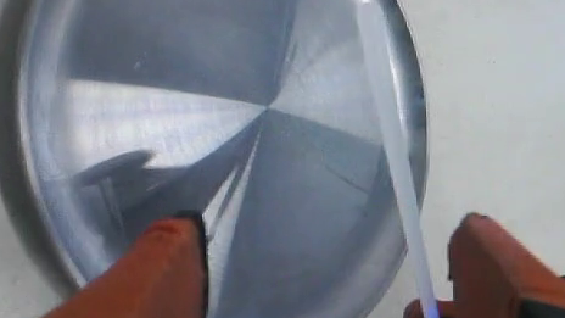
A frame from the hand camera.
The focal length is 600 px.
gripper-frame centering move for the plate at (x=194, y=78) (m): left by 0.068 and down by 0.024
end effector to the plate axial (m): 0.177
